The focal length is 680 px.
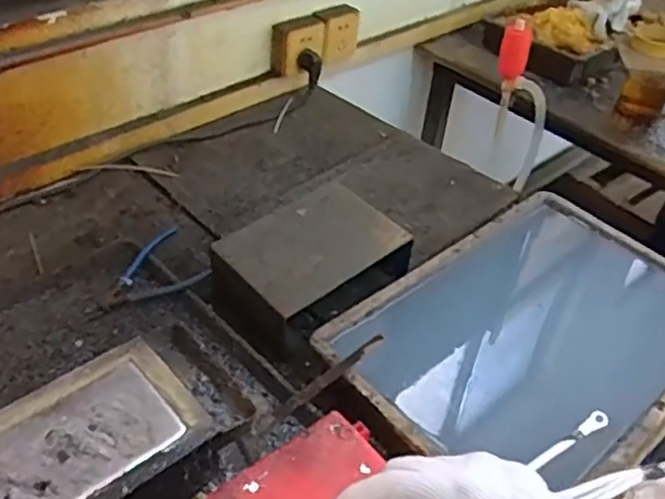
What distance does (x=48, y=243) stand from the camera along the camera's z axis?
0.883 m

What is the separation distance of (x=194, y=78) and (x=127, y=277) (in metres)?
0.418

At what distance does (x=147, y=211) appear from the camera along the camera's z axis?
96.0cm

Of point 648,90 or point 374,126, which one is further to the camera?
point 648,90

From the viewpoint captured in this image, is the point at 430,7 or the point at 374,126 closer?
the point at 374,126

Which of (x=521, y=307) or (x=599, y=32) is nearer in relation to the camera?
(x=521, y=307)

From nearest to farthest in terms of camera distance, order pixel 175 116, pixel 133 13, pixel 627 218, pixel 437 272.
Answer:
pixel 437 272, pixel 133 13, pixel 175 116, pixel 627 218

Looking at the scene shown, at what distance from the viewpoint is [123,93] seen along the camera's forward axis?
101.8cm

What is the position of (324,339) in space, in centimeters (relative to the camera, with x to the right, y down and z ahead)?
(-0.9, 9.4, 71.1)

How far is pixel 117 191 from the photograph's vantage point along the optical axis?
38.72 inches

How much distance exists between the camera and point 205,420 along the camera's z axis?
591 millimetres

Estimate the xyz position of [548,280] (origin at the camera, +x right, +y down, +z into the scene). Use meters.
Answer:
(0.273, 0.039, 0.861)

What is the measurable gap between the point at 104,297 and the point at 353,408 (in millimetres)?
331

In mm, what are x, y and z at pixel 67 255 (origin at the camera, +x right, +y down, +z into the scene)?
(-341, 7, 861)

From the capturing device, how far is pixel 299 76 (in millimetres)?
1203

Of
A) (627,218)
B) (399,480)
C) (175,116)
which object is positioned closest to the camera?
(399,480)

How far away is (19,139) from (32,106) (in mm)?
51

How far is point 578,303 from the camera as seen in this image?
84.6cm

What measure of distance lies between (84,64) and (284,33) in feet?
1.142

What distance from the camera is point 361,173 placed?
1016 mm

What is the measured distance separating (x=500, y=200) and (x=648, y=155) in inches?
13.58

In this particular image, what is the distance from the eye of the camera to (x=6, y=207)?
0.938 metres

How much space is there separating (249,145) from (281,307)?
452 mm
